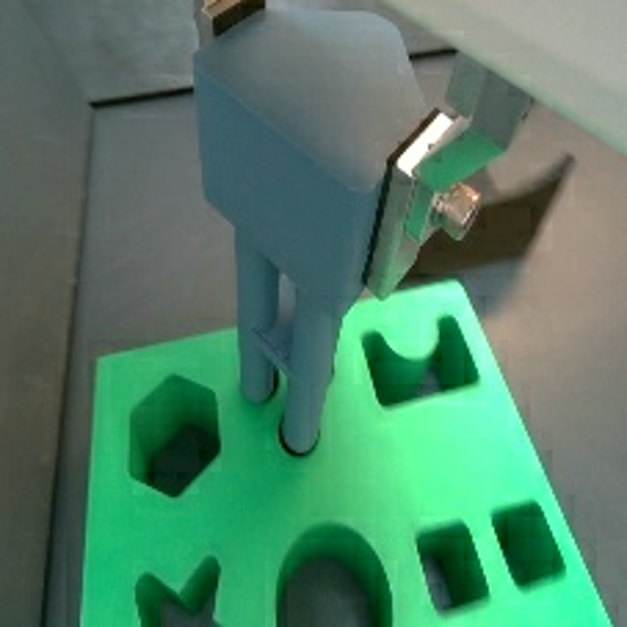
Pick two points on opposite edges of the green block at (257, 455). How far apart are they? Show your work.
Actual span ≈ 23.3 cm
Opposite edges: (92, 455), (534, 455)
Span in pixels = 534 - 92 = 442 px
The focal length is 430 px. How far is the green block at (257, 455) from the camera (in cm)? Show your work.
Distance = focal length * actual span / span in pixels = 430 * 23.3 / 442 = 22.7 cm
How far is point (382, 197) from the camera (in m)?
0.116
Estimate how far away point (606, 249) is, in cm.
36.0
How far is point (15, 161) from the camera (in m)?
0.340
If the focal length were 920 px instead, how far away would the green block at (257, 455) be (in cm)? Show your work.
Distance = focal length * actual span / span in pixels = 920 * 23.3 / 442 = 48.5 cm
